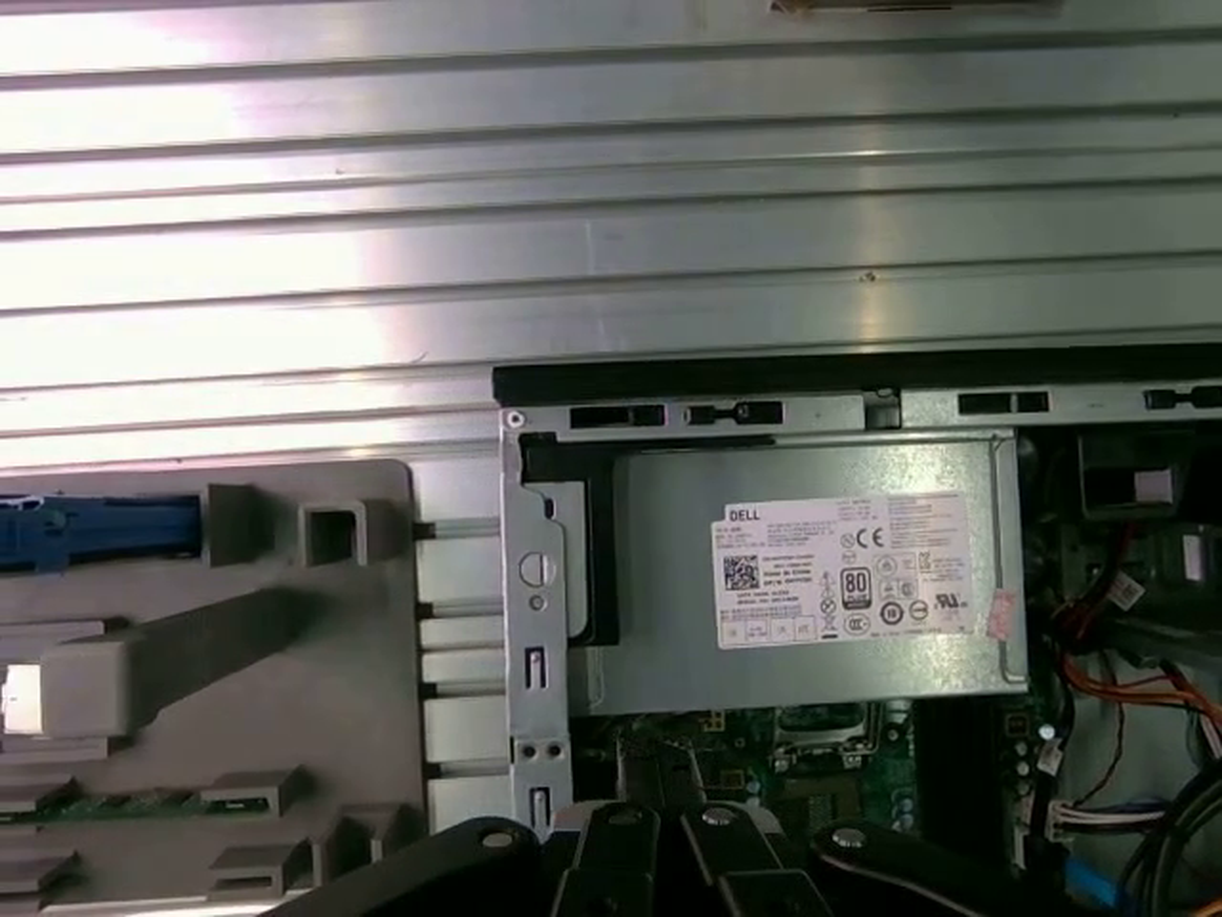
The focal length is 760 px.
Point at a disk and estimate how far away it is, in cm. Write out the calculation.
Position in the image: (96, 533)
Endpoints: (101, 497), (101, 560)
Size in pixels = 560 - 497 = 63 px
Actual size ≈ 2.3 cm
Distance = focal length × actual size / size in pixels = 760 × 2.3 / 63 = 27.7 cm
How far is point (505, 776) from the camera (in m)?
0.373
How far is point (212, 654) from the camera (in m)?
0.297
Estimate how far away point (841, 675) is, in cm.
22.2
